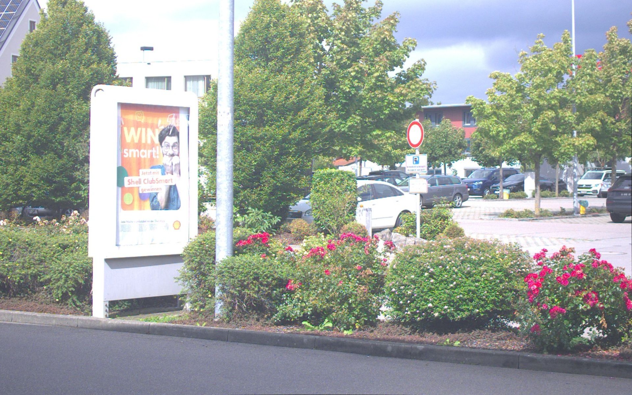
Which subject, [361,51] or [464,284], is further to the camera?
[361,51]

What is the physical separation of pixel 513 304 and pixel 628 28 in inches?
1335

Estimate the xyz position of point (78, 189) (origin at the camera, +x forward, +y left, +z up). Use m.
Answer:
(32.54, 6.78, 0.11)

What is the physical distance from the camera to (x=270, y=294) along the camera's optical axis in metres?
11.6

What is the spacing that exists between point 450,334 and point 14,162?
969 inches

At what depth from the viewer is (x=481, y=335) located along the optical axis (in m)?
10.3

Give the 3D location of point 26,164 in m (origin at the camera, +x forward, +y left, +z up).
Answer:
(32.68, 8.32, 0.84)

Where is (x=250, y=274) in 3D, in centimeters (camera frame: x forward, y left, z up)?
(1148, 64, -82)

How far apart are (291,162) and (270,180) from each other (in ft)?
2.41

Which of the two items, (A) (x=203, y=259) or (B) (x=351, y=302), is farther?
(A) (x=203, y=259)

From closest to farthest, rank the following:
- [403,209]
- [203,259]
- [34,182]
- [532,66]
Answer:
[203,259], [403,209], [34,182], [532,66]

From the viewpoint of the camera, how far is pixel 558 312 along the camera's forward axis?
9224 mm

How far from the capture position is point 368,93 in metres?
30.4

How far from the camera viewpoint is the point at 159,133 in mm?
13460

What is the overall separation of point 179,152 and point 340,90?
1612 cm

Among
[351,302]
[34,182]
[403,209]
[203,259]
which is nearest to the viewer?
[351,302]

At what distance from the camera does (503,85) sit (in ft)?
132

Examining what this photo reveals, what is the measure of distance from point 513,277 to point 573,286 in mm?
1221

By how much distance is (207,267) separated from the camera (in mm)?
12653

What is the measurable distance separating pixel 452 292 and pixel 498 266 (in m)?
0.51

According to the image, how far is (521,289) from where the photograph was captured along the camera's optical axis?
10.3 m

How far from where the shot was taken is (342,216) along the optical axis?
2499 cm
